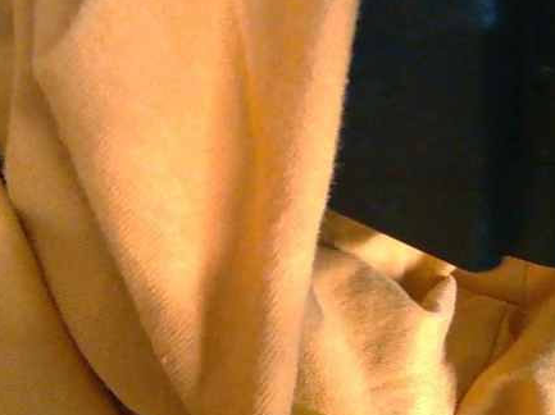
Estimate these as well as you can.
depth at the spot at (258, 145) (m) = 0.072
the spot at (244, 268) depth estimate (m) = 0.070
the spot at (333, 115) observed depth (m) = 0.068
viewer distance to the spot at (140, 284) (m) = 0.071
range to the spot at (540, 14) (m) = 0.075
